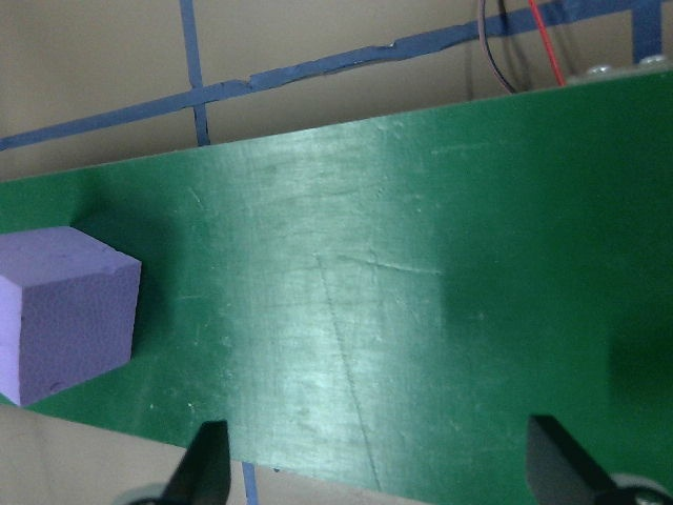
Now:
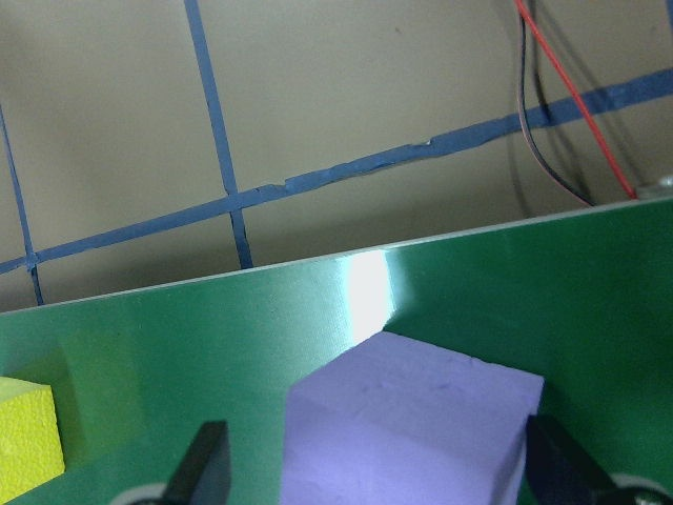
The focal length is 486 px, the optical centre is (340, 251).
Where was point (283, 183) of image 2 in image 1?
[248, 79]
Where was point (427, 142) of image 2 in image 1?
[390, 44]
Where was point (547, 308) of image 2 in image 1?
[471, 185]
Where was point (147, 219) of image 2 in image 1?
[111, 110]
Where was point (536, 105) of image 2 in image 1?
[496, 14]
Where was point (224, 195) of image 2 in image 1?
[189, 88]
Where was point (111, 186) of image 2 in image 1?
[76, 74]
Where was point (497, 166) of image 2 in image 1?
[454, 73]
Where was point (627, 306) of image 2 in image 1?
[540, 184]
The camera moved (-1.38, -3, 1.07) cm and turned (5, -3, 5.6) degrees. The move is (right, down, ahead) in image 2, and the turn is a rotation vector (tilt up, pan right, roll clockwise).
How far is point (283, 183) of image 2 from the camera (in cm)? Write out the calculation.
Same point in image 1: (248, 79)
Lens distortion: small
With the camera's turn undone = (248, 79) rotated by (-5, 3, -5.6) degrees = (262, 135)
Disparity in y = 135 - 183 = -48 px
Pixels from centre = 135 - 251 = -116 px
Depth = (focal length * move down - pixels from centre * move ahead) / disparity = (486 * (-3) - (-116) * 1.07) / (-48) = (-1458 - (-124.12)) / (-48) = -1333.88 / (-48) = 27.8 cm
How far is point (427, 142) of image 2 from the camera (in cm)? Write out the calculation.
Same point in image 1: (390, 44)
Lens distortion: small
With the camera's turn undone = (390, 44) rotated by (-5, 3, -5.6) degrees = (396, 86)
Disparity in y = 86 - 142 = -56 px
Pixels from centre = 86 - 251 = -165 px
Depth = (focal length * move down - pixels from centre * move ahead) / disparity = (486 * (-3) - (-165) * 1.07) / (-56) = (-1458 - (-176.55)) / (-56) = -1281.45 / (-56) = 22.9 cm
